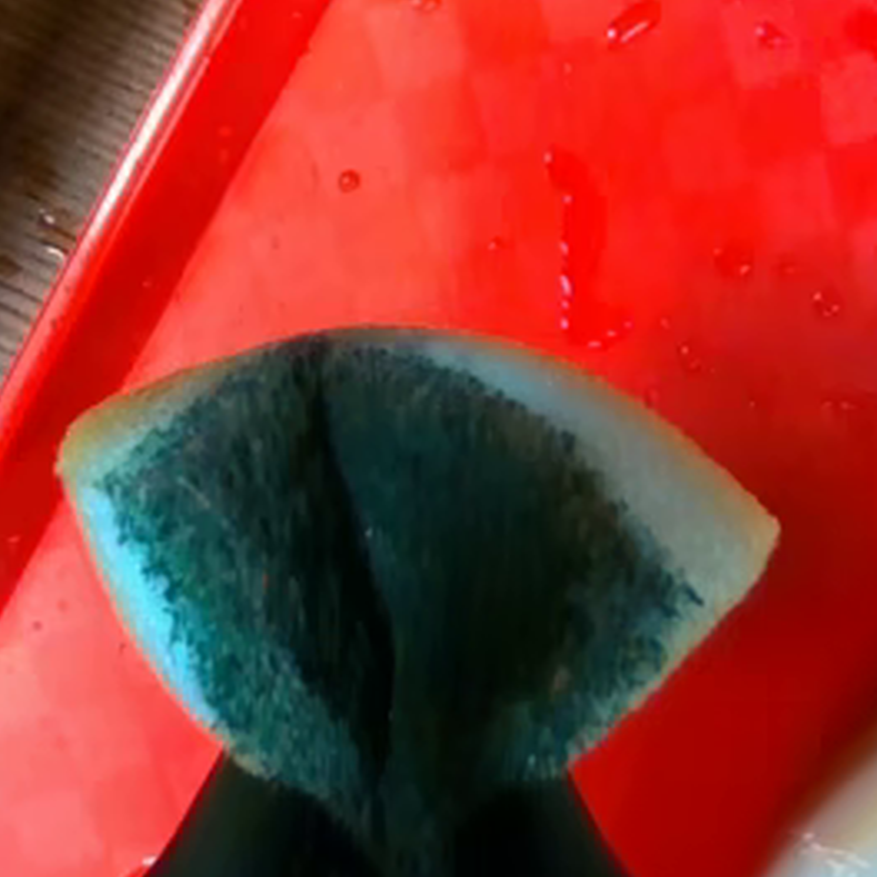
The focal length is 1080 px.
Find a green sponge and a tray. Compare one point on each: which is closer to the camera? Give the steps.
Green sponge: at (430, 549), depth: about 7.2 cm
Tray: at (695, 81), depth: about 15.7 cm
Comparison: 7.2 < 15.7
Answer: green sponge
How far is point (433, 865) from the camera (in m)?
0.060
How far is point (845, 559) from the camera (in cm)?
17.2
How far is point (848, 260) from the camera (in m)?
0.164
